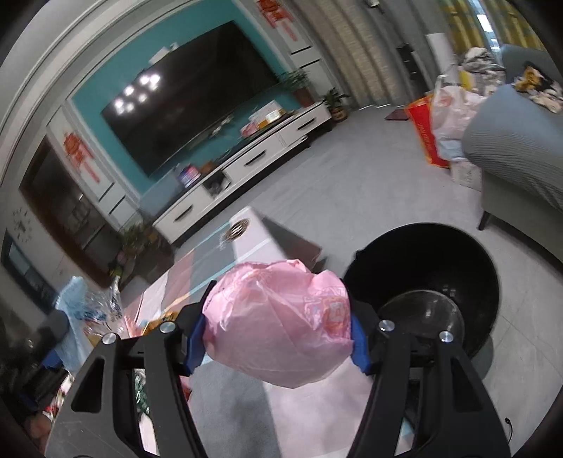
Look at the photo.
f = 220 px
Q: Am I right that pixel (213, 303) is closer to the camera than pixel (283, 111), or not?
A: yep
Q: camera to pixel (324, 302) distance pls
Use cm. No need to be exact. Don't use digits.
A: nine centimetres
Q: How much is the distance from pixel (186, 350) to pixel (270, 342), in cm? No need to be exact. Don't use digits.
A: three centimetres
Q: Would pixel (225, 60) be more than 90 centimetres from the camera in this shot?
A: yep
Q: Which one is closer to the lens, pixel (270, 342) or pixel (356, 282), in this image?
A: pixel (270, 342)
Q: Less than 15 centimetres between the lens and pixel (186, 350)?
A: yep
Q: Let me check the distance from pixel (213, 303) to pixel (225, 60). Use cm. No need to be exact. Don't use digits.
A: two hundred forty-three centimetres
